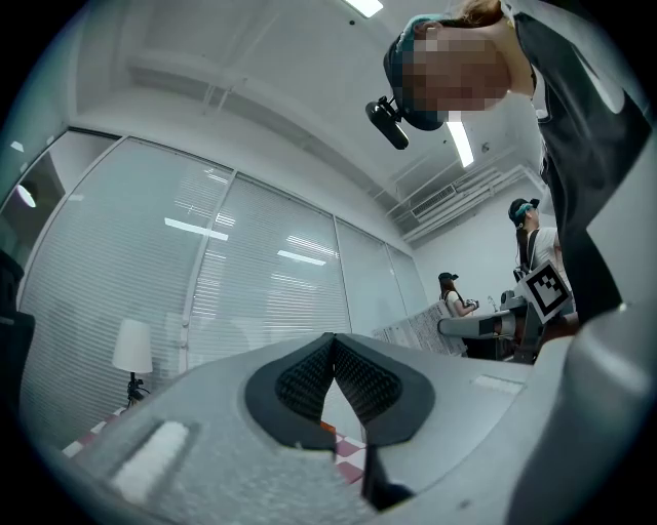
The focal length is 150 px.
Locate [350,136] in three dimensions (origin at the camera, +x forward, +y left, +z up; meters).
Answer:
(1.894, -0.295, 1.800)

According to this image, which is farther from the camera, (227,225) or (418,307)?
(418,307)

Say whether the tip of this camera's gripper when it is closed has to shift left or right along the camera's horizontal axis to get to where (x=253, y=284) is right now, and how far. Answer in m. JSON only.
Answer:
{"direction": "left", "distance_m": 0.469}

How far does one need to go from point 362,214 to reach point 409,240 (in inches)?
60.49

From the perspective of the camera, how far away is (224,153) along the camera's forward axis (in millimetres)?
1084

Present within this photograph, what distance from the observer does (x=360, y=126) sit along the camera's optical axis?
1.770 meters

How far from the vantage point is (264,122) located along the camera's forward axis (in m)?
1.621

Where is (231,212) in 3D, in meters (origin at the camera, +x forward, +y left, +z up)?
(0.948, 0.690, 0.330)

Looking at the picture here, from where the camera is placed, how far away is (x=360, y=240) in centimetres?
193.1

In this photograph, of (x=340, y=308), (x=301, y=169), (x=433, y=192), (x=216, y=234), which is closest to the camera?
(x=216, y=234)

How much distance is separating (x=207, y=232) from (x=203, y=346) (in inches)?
25.02

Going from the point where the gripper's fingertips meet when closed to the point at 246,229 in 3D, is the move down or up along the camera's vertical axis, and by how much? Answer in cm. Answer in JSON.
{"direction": "up", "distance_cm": 26.7}

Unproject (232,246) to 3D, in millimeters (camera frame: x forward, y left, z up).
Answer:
(867, 608, 83)

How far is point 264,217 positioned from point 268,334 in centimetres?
83.6

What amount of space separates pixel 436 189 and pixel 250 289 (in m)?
3.656

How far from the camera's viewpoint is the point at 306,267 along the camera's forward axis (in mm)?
1188

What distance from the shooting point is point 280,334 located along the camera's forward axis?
830mm

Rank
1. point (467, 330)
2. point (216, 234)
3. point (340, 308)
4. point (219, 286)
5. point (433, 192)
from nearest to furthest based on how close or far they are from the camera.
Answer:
point (467, 330) → point (219, 286) → point (216, 234) → point (340, 308) → point (433, 192)

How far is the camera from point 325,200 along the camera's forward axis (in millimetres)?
1788

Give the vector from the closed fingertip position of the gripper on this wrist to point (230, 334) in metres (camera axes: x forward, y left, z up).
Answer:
(0.549, 0.514, -0.328)

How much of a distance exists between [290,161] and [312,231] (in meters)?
1.027

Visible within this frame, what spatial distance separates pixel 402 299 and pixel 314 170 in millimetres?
2168

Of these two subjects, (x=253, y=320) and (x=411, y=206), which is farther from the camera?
(x=411, y=206)

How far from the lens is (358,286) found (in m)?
1.501

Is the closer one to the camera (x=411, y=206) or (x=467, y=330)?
(x=467, y=330)

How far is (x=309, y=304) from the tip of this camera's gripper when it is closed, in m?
0.995

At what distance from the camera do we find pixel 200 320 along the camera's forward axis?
0.591 meters
